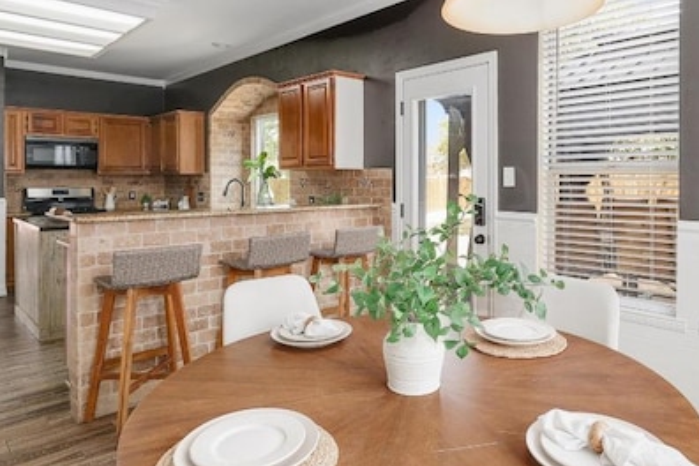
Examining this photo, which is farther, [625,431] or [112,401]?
[112,401]

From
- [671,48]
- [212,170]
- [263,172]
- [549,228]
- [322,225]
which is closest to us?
[671,48]

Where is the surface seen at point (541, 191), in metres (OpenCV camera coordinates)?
(1.14, -0.24, 3.09)

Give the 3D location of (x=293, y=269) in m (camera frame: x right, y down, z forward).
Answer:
(-0.36, 0.25, 3.77)

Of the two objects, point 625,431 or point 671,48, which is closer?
point 625,431

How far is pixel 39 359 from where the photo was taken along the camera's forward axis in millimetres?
4165

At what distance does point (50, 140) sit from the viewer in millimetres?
6889

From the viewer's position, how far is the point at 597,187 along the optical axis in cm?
287

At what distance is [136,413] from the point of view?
1.22 meters

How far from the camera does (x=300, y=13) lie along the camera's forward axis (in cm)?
465

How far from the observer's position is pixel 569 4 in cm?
165

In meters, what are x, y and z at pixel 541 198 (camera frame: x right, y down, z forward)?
(1.14, -0.20, 3.09)

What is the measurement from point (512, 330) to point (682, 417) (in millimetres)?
588

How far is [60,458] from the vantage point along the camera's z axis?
2.70 metres

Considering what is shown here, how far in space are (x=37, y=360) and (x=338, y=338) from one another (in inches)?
131

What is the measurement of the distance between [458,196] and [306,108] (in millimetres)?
1675

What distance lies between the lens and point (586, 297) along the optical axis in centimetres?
194

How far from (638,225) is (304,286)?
1.81 meters

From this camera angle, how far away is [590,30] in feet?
9.35

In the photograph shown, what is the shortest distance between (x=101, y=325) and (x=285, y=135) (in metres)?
2.44

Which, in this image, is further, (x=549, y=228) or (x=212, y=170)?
(x=212, y=170)

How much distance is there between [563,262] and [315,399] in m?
2.24

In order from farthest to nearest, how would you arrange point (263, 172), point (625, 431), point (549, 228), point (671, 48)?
point (263, 172) > point (549, 228) > point (671, 48) > point (625, 431)
